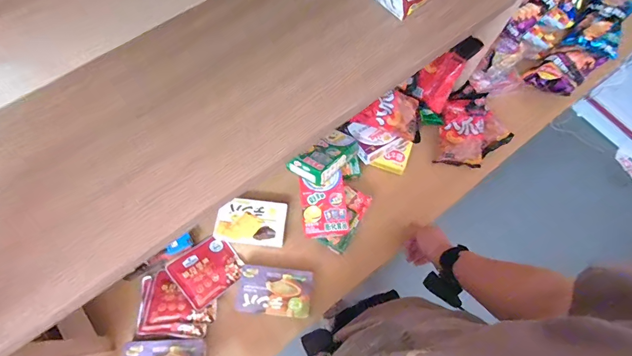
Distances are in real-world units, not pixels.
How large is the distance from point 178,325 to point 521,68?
41.50 inches

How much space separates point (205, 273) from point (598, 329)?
63.2cm

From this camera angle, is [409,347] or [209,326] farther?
[209,326]

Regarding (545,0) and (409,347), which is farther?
(545,0)

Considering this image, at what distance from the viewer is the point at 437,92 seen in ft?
2.555

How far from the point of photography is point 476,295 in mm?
568

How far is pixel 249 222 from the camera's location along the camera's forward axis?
751 mm

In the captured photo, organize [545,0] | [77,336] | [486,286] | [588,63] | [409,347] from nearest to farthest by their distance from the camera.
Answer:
[409,347]
[486,286]
[77,336]
[545,0]
[588,63]

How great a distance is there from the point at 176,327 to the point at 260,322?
0.165 m

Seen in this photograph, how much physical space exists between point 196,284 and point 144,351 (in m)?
0.152

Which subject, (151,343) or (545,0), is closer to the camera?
(151,343)

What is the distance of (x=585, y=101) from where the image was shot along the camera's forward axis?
182.0 centimetres

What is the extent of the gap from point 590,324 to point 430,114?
62.6 cm

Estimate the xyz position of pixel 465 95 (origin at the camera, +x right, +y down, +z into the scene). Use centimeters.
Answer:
(37.1, -20.5, 88.5)

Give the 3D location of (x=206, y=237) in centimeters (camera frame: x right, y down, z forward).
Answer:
(-23.8, 13.0, 76.5)

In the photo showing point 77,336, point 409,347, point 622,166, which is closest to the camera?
point 409,347

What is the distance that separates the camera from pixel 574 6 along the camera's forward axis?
1.044 metres

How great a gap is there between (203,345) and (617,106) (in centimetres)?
214.8

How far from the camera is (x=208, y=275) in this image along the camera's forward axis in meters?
0.710

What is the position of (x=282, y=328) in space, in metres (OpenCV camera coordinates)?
(-0.072, 0.321, 0.746)

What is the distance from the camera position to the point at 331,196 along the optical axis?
0.727m

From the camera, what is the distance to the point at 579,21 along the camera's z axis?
101.4 centimetres

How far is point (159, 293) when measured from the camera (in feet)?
2.277
